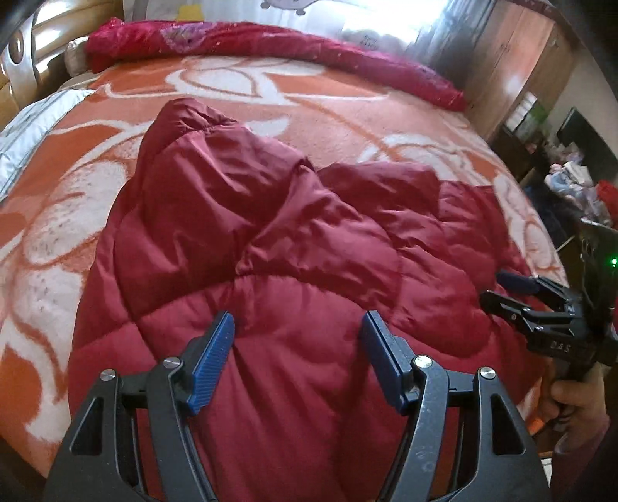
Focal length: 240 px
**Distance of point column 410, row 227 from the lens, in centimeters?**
about 17.3 centimeters

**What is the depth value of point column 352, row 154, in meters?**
about 0.386 meters

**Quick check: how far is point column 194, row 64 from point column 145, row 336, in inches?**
about 32.6 inches

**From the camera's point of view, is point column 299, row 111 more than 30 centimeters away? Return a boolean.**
true

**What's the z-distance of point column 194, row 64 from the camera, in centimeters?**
about 53.6 centimeters

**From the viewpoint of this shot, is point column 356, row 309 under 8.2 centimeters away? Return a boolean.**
false

